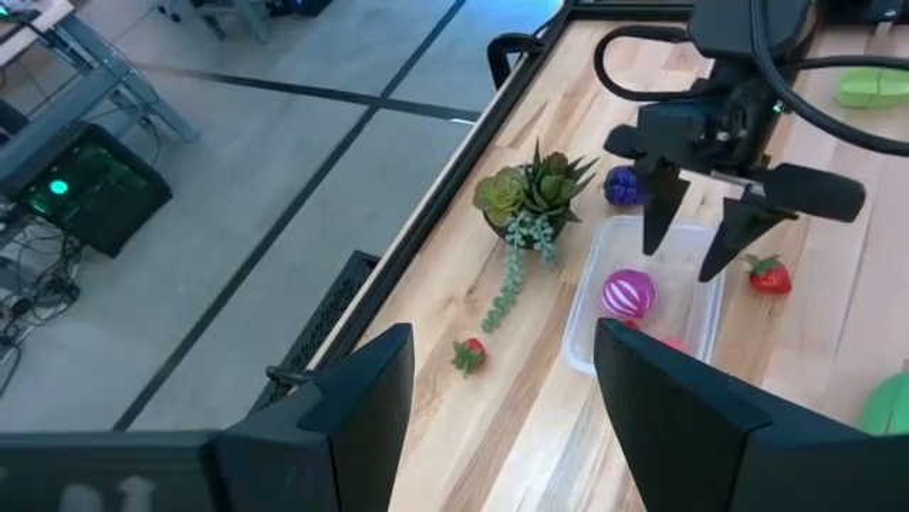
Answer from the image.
How far sideways, vertically and forward or back is the red strawberry at (469, 360) from the tool tip?
[A] 0.1 cm left, 20.5 cm down and 31.8 cm forward [B] 0.1 cm left, 20.5 cm up and 31.8 cm forward
A
How far are the tips of the gripper jaws from the succulent at (497, 194)?
[A] 41.8 cm [B] 20.2 cm
A
